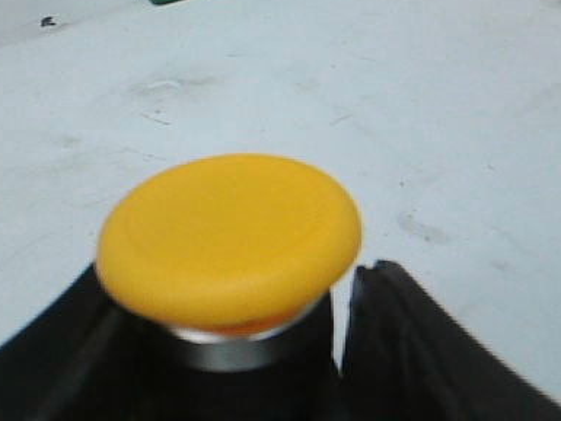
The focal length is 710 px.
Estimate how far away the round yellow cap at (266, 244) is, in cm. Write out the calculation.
True size ≈ 3.6 cm
Edge pixels: (99, 244), (359, 244)
Size in the image = 359 - 99 = 260 px
Distance from the camera = focal length × true size / size in the image = 710 × 3.6 / 260 = 9.8 cm
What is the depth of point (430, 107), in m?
0.253
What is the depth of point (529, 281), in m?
0.193
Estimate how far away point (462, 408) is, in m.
0.076
